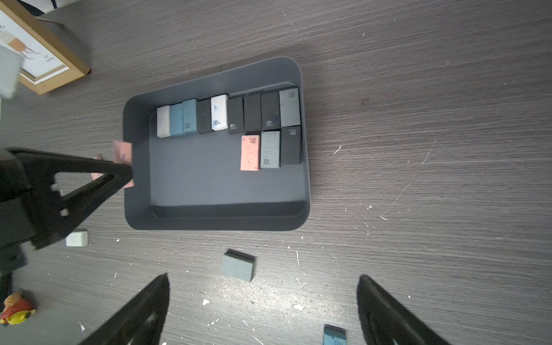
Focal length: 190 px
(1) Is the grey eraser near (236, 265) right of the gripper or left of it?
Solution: left
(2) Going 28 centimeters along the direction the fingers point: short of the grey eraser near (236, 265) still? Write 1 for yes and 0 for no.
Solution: 0
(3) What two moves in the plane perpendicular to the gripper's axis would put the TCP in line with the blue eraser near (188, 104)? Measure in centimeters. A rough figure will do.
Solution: 12 left, 4 up
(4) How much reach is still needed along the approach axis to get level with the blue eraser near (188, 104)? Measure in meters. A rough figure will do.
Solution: 0.24
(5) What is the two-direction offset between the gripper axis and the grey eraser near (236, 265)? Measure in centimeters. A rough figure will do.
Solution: 4 left, 14 down
